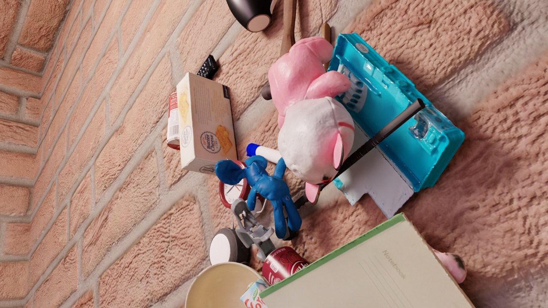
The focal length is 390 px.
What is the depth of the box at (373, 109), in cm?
53.8
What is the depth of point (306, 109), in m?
0.488
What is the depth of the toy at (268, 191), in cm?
62.0
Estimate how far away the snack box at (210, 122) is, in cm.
82.3
